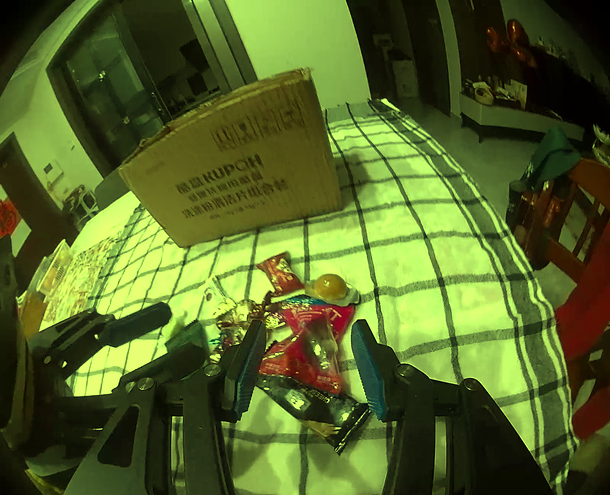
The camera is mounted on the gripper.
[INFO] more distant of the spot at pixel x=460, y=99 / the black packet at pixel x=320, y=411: The spot at pixel x=460, y=99
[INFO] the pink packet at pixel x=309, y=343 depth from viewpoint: 14.5 cm
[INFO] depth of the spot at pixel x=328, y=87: 103.9 cm
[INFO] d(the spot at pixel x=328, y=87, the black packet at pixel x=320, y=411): 141.1 cm
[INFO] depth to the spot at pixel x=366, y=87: 102.5 cm
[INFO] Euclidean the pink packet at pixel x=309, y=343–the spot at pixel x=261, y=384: 5.3 cm
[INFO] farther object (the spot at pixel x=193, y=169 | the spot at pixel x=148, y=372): The spot at pixel x=193, y=169
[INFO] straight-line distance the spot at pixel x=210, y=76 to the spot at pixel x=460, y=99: 336.6 cm
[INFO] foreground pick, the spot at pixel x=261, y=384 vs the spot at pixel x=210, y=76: The spot at pixel x=261, y=384
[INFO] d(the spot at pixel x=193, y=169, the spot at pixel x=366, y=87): 129.5 cm
